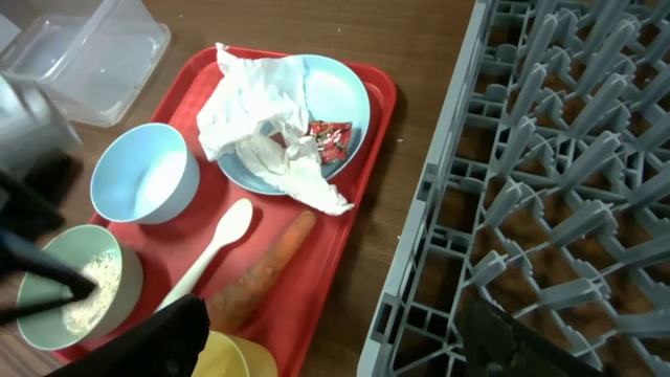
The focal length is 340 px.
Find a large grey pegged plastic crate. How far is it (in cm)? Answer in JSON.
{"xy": [582, 53], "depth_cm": 34.1}
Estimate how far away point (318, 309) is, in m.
0.298
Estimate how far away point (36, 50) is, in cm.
57.7
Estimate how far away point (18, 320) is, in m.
0.197
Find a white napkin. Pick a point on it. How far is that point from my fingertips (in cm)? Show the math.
Where the fingertips would meet: pixel (331, 312), depth ≈ 9.5 cm
White napkin: pixel (257, 98), depth ≈ 38.6 cm
Forward = object depth - fingertip depth = 38.6 - 9.5 = 29.1 cm
Right of the fingertips ≈ -8.5 cm
Down from the fingertips ≈ -13.6 cm
Distance = sqrt(forward^2 + right^2 + down^2) = sqrt(29.1^2 + (-8.5)^2 + (-13.6)^2) = 33.2 cm
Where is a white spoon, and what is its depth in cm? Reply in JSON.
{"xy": [236, 220], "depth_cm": 35.3}
